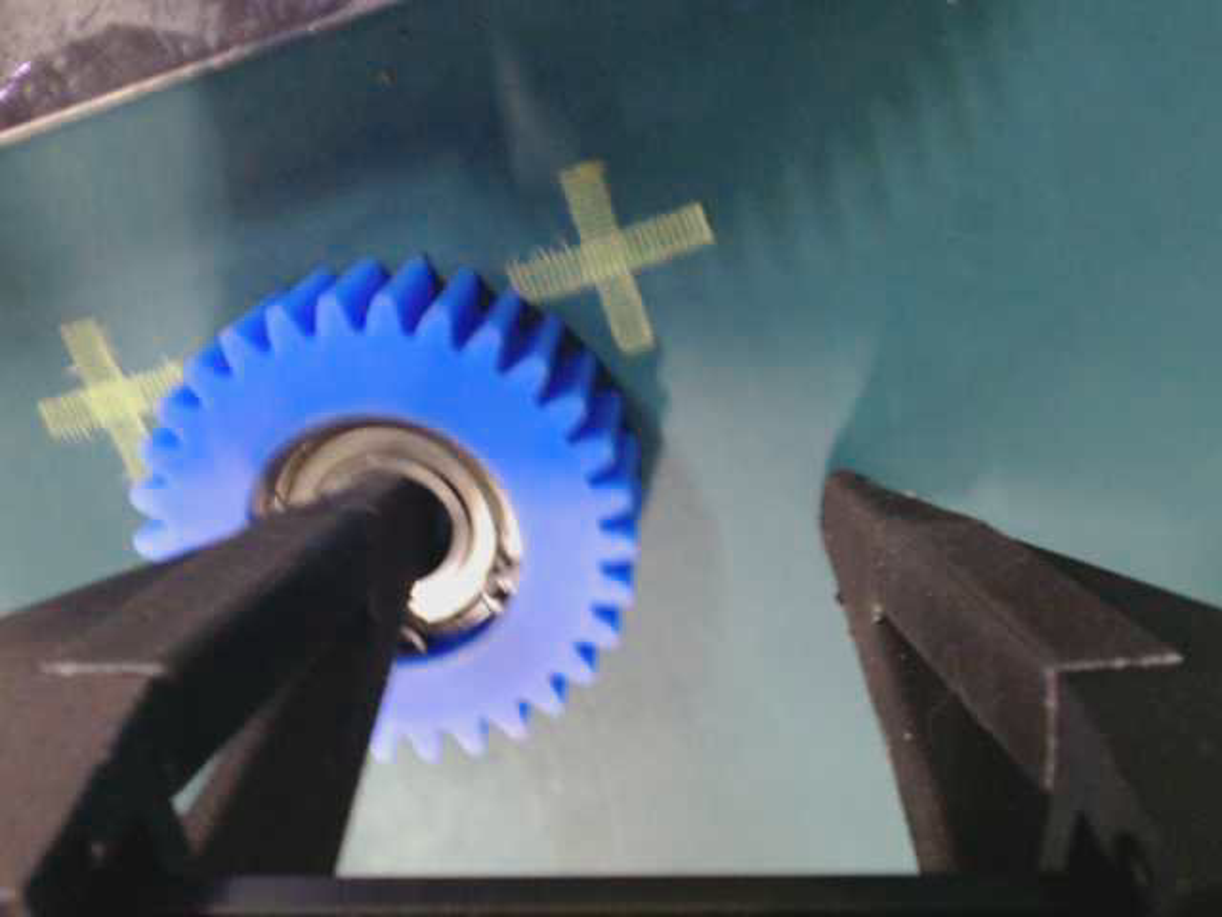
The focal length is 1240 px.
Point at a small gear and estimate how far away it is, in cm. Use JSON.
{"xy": [556, 447], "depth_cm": 14.9}
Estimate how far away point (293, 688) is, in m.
0.128
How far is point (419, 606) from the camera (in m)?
0.164
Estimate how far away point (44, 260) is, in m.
0.159
